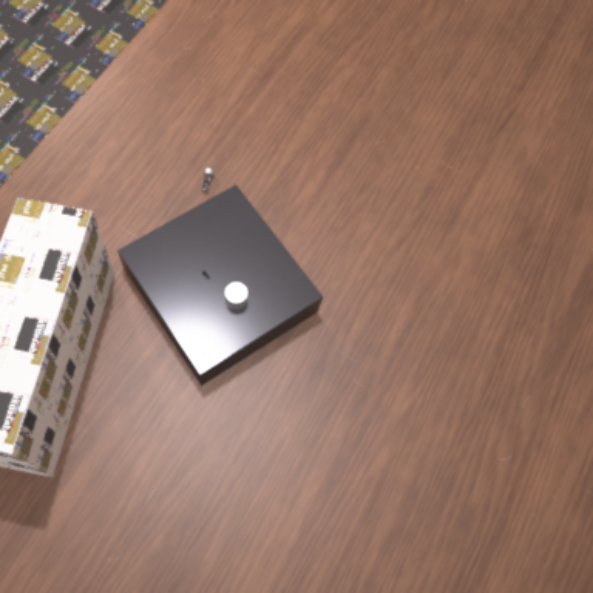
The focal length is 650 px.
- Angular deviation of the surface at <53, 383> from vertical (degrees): 0
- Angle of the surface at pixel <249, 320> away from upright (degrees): 90
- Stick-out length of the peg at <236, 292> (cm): 2.1
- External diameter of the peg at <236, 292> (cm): 2.3
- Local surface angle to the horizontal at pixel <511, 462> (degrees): 0
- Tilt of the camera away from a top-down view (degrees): 24
